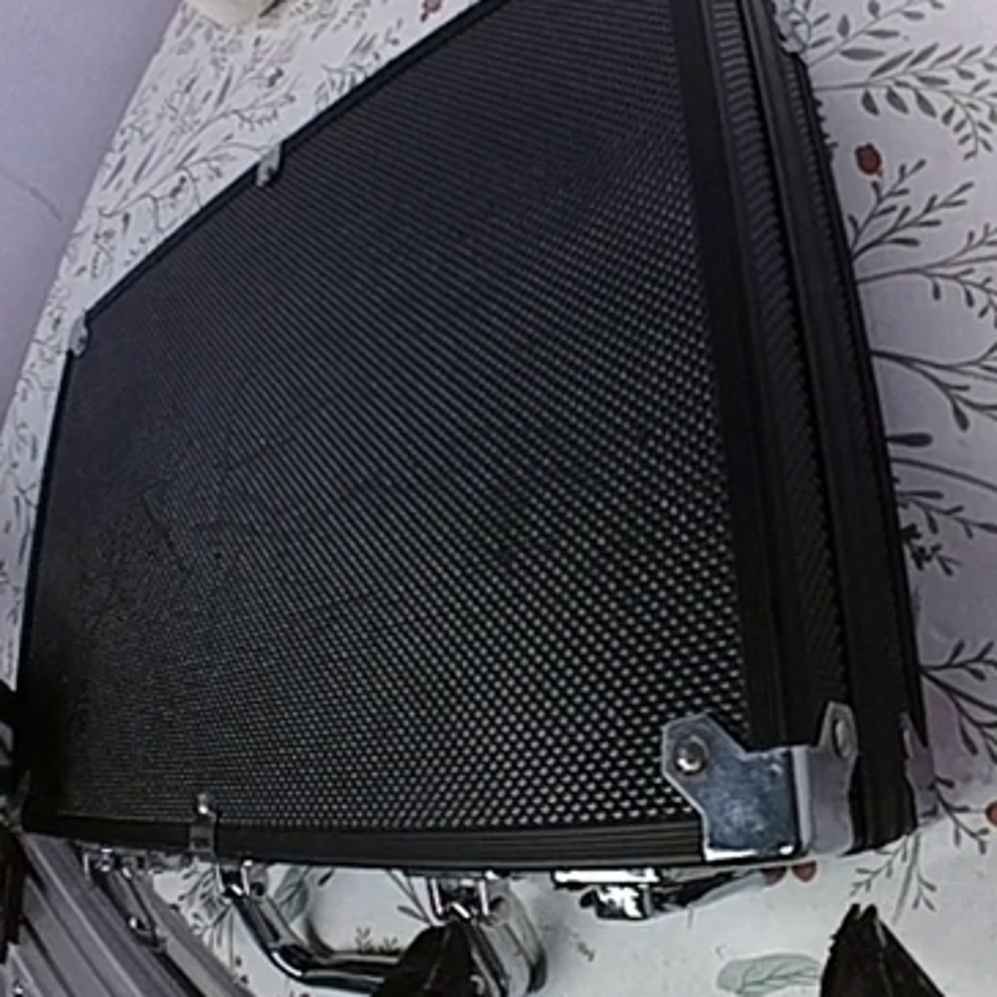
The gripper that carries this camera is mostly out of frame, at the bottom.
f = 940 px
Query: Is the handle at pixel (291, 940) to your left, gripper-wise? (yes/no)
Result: Yes
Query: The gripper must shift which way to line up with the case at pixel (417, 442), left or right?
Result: Left
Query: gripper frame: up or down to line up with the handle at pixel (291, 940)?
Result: Down
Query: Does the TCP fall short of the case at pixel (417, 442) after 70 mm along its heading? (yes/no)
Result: Yes
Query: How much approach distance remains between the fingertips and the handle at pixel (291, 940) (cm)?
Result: 10.3 cm
